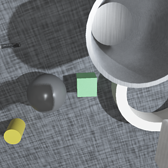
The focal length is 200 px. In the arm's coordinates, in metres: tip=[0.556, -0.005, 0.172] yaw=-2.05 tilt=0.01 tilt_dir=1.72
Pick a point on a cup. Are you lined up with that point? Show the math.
Cup: pixel (143, 39)
Going straight down, the gripper lands at: (65, 71)
Error right in the picture: about 0.070 m
Error up in the picture: about 0.042 m
Picture right, in the arm's axes = (cos(yaw), sin(yaw)) = (cos(-2.05), sin(-2.05)) = (-0.461, -0.887)
Picture up, in the arm's axes = (-sin(yaw), cos(yaw)) = (0.887, -0.461)
Move = error right * picture right + error up * picture up = 0.070 * (-0.461, -0.887) + 0.042 * (0.887, -0.461) = (0.005, -0.081) m
Goal = tip + move = (0.556, -0.005) + (0.005, -0.081) = (0.561, -0.086) m
Distance to move = sqrt(0.005^2 + (-0.081)^2) = 0.081 m
Lined up (within 0.02 m)? 0.081 >= 0.02, so no
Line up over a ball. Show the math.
Ball: pixel (46, 93)
Going straight down, the gripper lands at: (65, 71)
Error right in the picture: about -0.017 m
Error up in the picture: about -0.010 m
Picture right, in the arm's axes = (cos(yaw), sin(yaw)) = (cos(-2.05), sin(-2.05)) = (-0.461, -0.887)
Picture up, in the arm's axes = (-sin(yaw), cos(yaw)) = (0.887, -0.461)
Move = error right * picture right + error up * picture up = -0.017 * (-0.461, -0.887) + (-0.010) * (0.887, -0.461) = (-0.001, 0.020) m
Goal = tip + move = (0.556, -0.005) + (-0.001, 0.020) = (0.555, 0.015) m
Distance to move = sqrt((-0.001)^2 + 0.020^2) = 0.02002 m
Already lined up (within 0.02 m)? 0.02002 >= 0.02, so no
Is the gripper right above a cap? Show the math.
Cap: pixel (15, 131)
Going straight down, the gripper lands at: (65, 71)
Error right in the picture: about -0.056 m
Error up in the picture: about -0.064 m
Picture right, in the arm's axes = (cos(yaw), sin(yaw)) = (cos(-2.05), sin(-2.05)) = (-0.461, -0.887)
Picture up, in the arm's axes = (-sin(yaw), cos(yaw)) = (0.887, -0.461)
Move = error right * picture right + error up * picture up = -0.056 * (-0.461, -0.887) + (-0.064) * (0.887, -0.461) = (-0.031, 0.079) m
Goal = tip + move = (0.556, -0.005) + (-0.031, 0.079) = (0.525, 0.074) m
Distance to move = sqrt((-0.031)^2 + 0.079^2) = 0.085 m
Lined up (within 0.02 m)? 0.085 >= 0.02, so no
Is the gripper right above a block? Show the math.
Block: pixel (86, 84)
Going straight down, the gripper lands at: (65, 71)
Error right in the picture: about 0.023 m
Error up in the picture: about -0.008 m
Picture right, in the arm's axes = (cos(yaw), sin(yaw)) = (cos(-2.05), sin(-2.05)) = (-0.461, -0.887)
Picture up, in the arm's axes = (-sin(yaw), cos(yaw)) = (0.887, -0.461)
Move = error right * picture right + error up * picture up = 0.023 * (-0.461, -0.887) + (-0.008) * (0.887, -0.461) = (-0.018, -0.017) m
Goal = tip + move = (0.556, -0.005) + (-0.018, -0.017) = (0.538, -0.022) m
Distance to move = sqrt((-0.018)^2 + (-0.017)^2) = 0.025 m
Lined up (within 0.02 m)? 0.025 >= 0.02, so no
